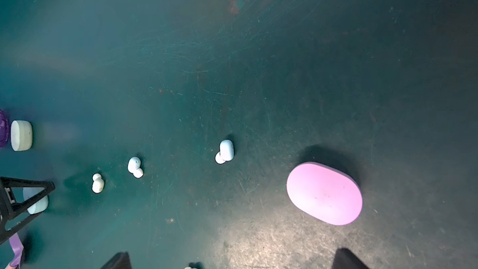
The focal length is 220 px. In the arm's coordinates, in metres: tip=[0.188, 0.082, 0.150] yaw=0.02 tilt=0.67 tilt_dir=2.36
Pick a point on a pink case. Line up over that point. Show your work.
Pink case: pixel (323, 193)
Going straight down, the gripper lands at: (293, 200)
Offset right in the image ≈ 0.024 m
Offset up in the image ≈ 0.009 m
Image right, in the arm's axes = (cos(yaw), sin(yaw)) = (cos(0.02), sin(0.02)) = (1.000, 0.020)
Image up, in the arm's axes = (-sin(yaw), cos(yaw)) = (-0.020, 1.000)
Move = offset right × image right + offset up × image up = 0.024 × (1.000, 0.020) + 0.009 × (-0.020, 1.000) = (0.024, 0.009) m
New position = tip + move = (0.188, 0.082) + (0.024, 0.009) = (0.212, 0.091) m
Distance to move = √(0.024² + 0.009²) = 0.026 m
Already lined up (within 0.02 m)? 0.026 ≥ 0.02, so no
